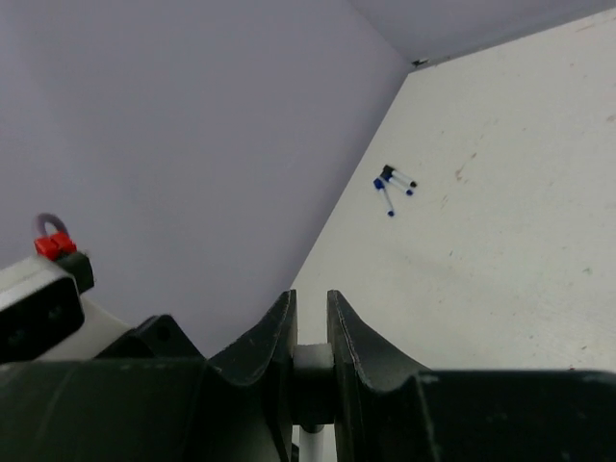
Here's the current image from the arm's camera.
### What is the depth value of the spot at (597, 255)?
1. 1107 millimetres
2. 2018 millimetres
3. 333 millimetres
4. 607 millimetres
3

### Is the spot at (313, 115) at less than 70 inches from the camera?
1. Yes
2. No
1

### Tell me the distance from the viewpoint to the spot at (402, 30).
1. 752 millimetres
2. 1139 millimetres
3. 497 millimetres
1

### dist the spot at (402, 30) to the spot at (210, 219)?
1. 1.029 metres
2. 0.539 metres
2

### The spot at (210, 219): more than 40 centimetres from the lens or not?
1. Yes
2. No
1

